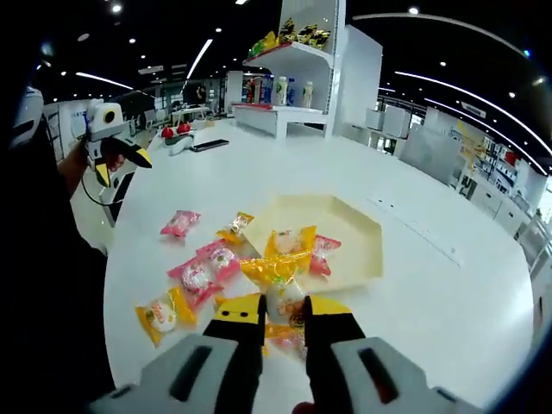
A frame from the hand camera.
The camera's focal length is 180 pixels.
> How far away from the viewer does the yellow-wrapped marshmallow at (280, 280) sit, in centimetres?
About 10.3 cm from the camera.
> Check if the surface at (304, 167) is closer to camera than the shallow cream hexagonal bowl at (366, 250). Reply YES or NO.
NO
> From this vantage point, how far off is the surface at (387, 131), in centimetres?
Depth: 202.5 cm.
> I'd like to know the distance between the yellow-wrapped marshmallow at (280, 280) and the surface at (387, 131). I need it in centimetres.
Roughly 261.5 cm.
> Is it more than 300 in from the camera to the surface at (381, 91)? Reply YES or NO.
NO
